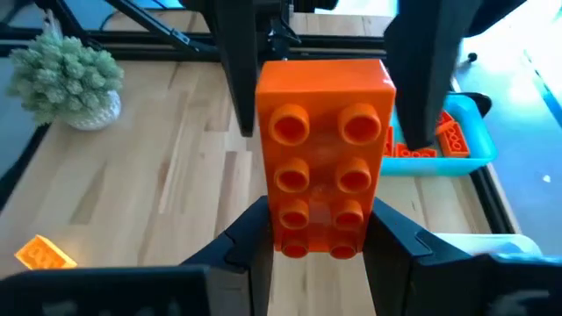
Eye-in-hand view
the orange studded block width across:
31 millimetres
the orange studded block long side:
62 millimetres
